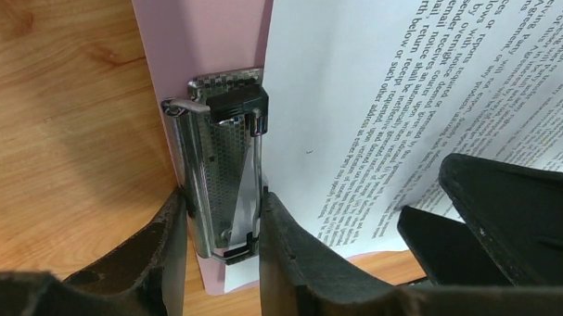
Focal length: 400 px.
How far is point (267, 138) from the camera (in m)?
0.130
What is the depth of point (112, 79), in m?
0.104
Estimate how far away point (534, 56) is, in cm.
13.4
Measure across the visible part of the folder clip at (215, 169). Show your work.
Physical span ≈ 2.7 cm
Endpoints: (178, 177), (261, 161)
Span in the image = √((261 − 178)² + (177 − 161)²) = 85 px
